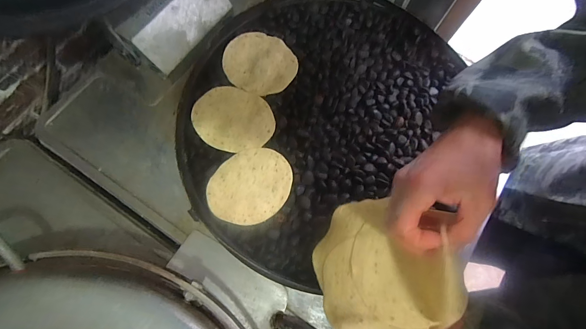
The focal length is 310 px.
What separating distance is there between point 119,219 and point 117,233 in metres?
0.025

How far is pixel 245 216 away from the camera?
1.629 ft

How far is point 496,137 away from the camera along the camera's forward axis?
0.275m

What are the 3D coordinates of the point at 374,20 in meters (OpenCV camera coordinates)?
(0.161, -0.285, 0.615)

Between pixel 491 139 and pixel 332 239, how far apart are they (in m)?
0.218

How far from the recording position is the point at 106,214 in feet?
1.779

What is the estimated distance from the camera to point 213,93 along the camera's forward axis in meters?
0.558

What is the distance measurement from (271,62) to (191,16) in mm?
172

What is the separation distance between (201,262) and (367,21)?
0.548m

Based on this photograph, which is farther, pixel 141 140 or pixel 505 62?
pixel 141 140

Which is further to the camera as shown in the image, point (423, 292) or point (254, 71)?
point (254, 71)

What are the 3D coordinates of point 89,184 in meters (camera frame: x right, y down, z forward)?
(-0.363, 0.035, 0.556)

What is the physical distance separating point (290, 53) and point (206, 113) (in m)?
0.196

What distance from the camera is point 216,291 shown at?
1.652 ft

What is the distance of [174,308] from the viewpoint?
402 millimetres

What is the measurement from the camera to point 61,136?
1.872 feet

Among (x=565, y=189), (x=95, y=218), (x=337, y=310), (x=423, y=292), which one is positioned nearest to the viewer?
(x=423, y=292)

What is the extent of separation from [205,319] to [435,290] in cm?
29.3

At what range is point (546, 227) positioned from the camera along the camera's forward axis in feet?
1.531

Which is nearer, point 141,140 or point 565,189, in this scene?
point 565,189

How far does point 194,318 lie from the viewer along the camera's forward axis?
40.3 cm

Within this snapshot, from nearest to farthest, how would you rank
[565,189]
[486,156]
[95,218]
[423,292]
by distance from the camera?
1. [486,156]
2. [423,292]
3. [565,189]
4. [95,218]

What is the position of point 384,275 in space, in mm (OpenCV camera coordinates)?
(106, 129, 359)
